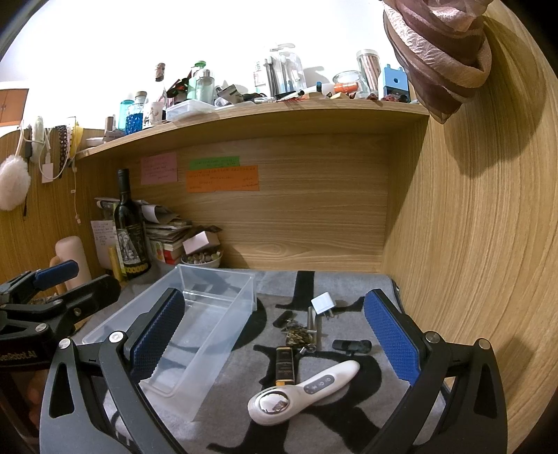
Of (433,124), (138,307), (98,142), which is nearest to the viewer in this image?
(433,124)

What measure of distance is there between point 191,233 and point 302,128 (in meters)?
0.353

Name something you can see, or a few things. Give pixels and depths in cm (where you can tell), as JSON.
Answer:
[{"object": "white plug adapter", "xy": [323, 303], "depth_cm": 35.1}, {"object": "wooden wall", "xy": [471, 244]}]

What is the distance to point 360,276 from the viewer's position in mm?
438

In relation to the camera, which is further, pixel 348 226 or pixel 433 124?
pixel 348 226

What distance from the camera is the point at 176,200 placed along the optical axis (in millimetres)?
575

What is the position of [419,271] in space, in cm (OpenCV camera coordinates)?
(23.9, 6.4, 29.1)

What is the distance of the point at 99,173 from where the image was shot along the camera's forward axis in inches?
18.44

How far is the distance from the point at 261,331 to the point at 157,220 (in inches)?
14.24

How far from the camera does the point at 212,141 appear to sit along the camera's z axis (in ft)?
1.617

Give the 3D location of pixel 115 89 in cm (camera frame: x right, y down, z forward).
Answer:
(-61.5, -55.5, 52.7)

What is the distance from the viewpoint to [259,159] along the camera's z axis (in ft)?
1.657

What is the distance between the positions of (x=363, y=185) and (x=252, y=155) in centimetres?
27.9

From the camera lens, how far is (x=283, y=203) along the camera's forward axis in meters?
0.525

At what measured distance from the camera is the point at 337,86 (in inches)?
10.62

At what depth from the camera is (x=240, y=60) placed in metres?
0.449

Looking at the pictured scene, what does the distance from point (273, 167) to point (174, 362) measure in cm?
45.4

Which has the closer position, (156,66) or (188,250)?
(156,66)
